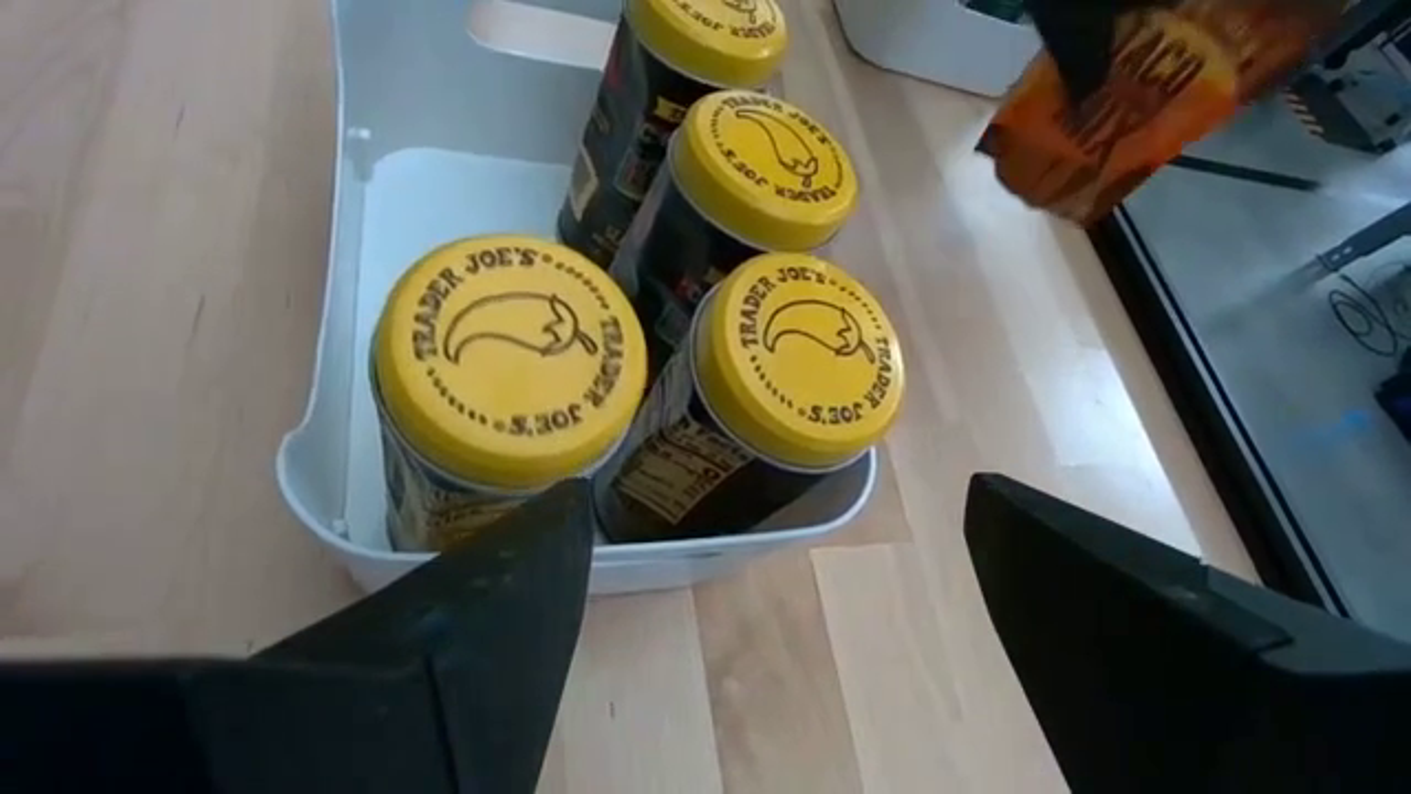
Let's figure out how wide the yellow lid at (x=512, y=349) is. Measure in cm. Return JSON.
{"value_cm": 5}

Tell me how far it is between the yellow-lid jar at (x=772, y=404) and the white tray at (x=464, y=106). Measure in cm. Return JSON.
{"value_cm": 20}

